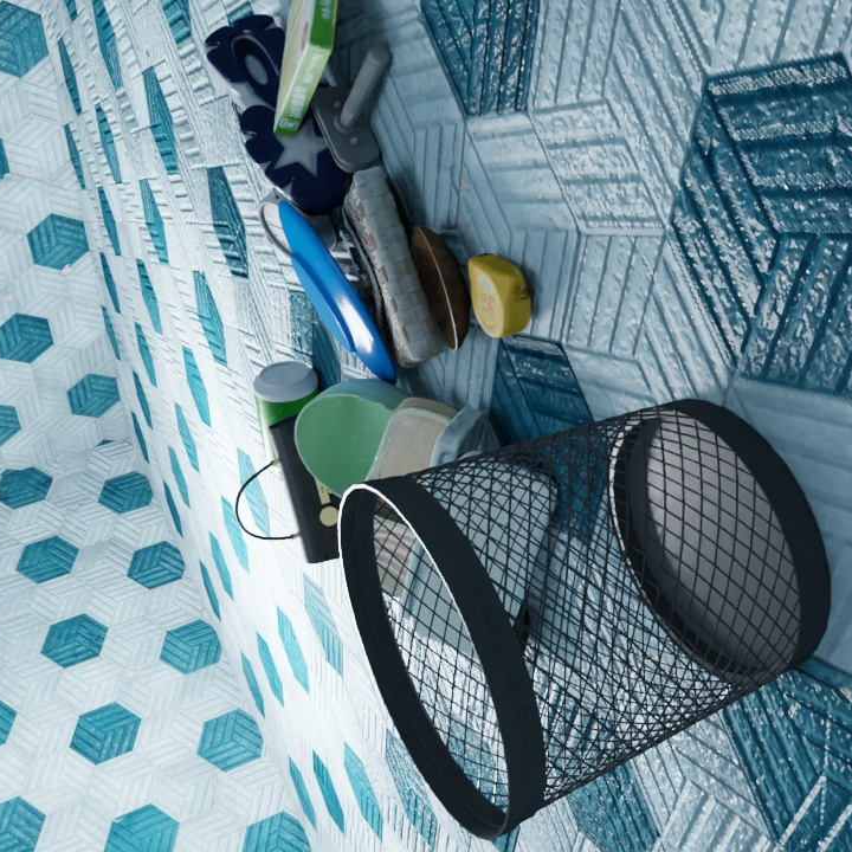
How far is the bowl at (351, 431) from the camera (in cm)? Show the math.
Edges: (386, 381), (329, 493)
Actual size ~ 13.2 cm
Size in the image = sqrt((386 - 329)**2 + (493 - 381)**2) = 126 px
Focal length ~ 1090 px
Depth = focal length * actual size / size in the image = 1090 * 13.2 / 126 = 114.2 cm
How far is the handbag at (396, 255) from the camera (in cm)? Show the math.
Edges: (358, 171), (424, 361)
Actual size ~ 19.1 cm
Size in the image = sqrt((424 - 358)**2 + (361 - 171)**2) = 201 px
Depth = focal length * actual size / size in the image = 1090 * 19.1 / 201 = 103.6 cm
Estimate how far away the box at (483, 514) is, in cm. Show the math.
Edges: (477, 410), (413, 628)
Actual size ~ 20.9 cm
Size in the image = sqrt((477 - 413)**2 + (628 - 410)**2) = 227 px
Depth = focal length * actual size / size in the image = 1090 * 20.9 / 227 = 100.4 cm
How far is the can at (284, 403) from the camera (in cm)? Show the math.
Edges: (316, 372), (265, 451)
Actual size ~ 12.8 cm
Size in the image = sqrt((316 - 265)**2 + (451 - 372)**2) = 94 px
Depth = focal length * actual size / size in the image = 1090 * 12.8 / 94 = 148.4 cm
